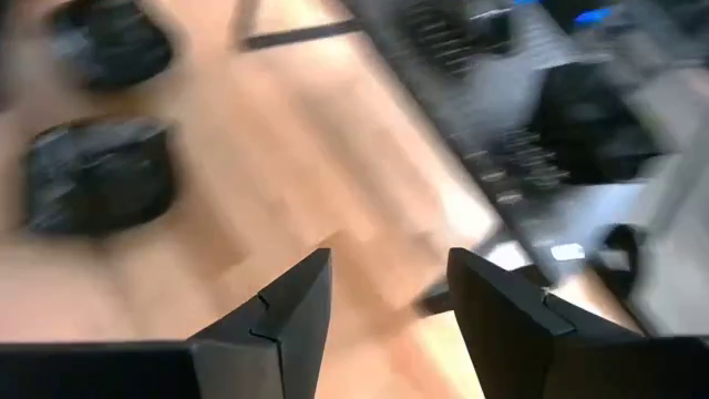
Point [177, 160] sits 11.0 inches from the camera.
Along the camera's viewing axis, point [111, 210] is 8.9 inches out.
Of point [228, 42] and point [579, 362], the one with the larger depth is point [228, 42].
The 3D distance between point [505, 245] and point [111, 210] comes to 14.4 inches.
From where the picture was taken, point [415, 49] is about 9.5 inches away.
